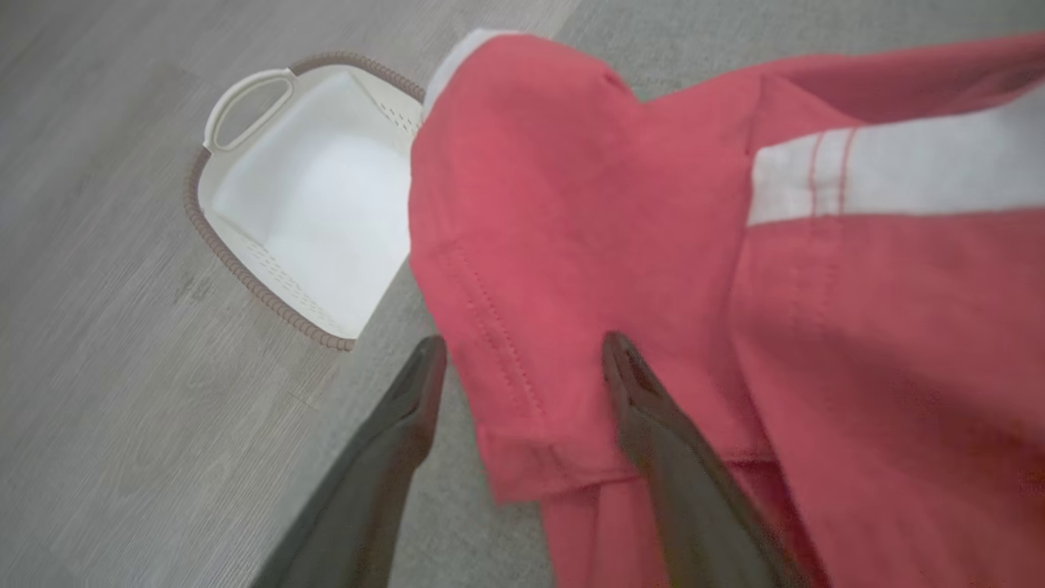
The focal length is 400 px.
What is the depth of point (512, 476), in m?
0.097
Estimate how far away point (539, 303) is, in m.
0.105
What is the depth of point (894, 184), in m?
0.065
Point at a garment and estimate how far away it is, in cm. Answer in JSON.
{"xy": [800, 311], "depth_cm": 6.6}
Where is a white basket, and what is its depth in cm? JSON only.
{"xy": [295, 190], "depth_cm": 44.5}
